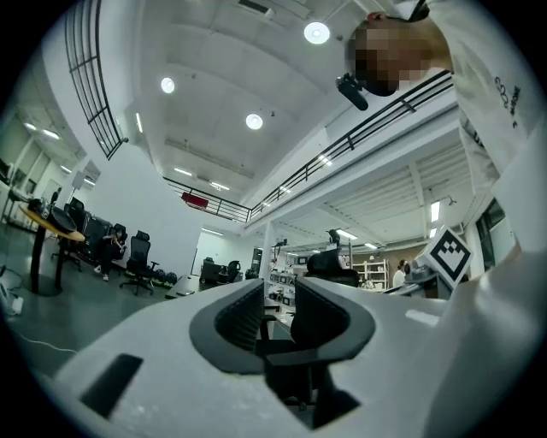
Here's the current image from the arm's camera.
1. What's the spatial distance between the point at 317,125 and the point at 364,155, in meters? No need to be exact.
2.40 meters
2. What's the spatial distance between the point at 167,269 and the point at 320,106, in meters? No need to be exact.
6.43 meters
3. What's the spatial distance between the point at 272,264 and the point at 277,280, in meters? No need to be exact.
0.54 meters
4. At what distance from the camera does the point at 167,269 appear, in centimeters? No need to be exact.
260 centimeters
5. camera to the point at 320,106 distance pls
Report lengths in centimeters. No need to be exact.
319 centimeters
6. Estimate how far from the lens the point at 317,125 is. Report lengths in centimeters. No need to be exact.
323 centimeters
